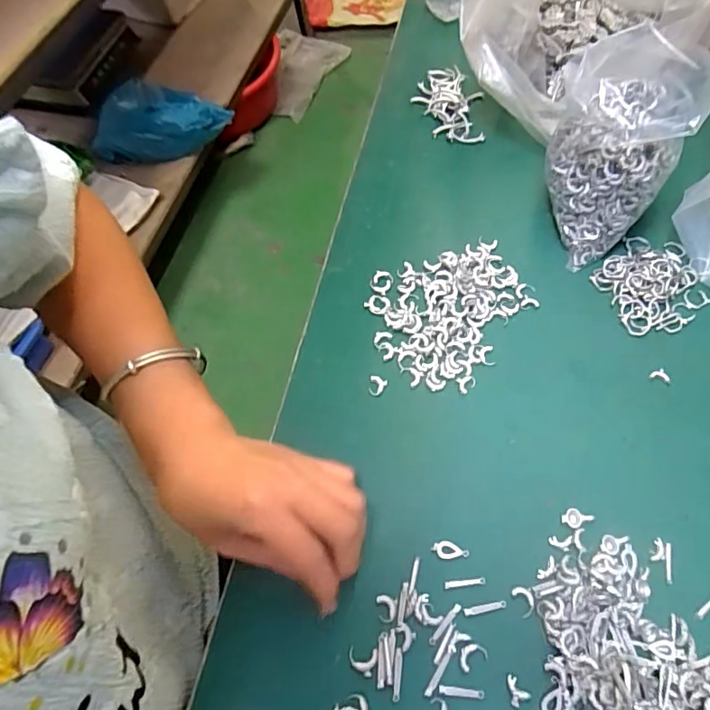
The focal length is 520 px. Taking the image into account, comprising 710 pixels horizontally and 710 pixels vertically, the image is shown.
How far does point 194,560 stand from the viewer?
39.3 cm

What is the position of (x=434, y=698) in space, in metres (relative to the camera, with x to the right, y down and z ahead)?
(0.045, 0.179, 0.273)

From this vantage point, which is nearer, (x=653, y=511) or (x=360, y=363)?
(x=653, y=511)

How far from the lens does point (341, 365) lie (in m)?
0.371

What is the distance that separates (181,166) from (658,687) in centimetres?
124.1

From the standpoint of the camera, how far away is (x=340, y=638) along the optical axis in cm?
29.3

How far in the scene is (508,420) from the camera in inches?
13.31

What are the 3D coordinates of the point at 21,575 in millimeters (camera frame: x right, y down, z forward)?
(-101, 68, 184)

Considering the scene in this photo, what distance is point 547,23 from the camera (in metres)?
0.477

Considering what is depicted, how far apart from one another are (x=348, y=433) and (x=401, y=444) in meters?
0.036

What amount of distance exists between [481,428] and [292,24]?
1.838 metres

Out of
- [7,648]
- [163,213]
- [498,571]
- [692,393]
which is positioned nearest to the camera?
[7,648]

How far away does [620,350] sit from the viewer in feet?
1.145

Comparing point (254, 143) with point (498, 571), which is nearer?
point (498, 571)

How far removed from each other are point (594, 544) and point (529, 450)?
0.067 metres

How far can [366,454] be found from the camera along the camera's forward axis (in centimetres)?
34.1

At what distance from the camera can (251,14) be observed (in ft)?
4.779

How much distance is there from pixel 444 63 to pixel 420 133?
0.095 metres

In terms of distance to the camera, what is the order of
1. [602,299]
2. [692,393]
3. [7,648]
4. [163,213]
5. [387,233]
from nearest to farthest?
[7,648] → [692,393] → [602,299] → [387,233] → [163,213]

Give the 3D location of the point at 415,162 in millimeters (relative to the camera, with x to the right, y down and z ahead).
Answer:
(59, -174, 454)

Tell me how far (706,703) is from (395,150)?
0.448 m

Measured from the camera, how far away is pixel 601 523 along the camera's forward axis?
0.980 feet

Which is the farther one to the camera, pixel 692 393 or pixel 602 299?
pixel 602 299
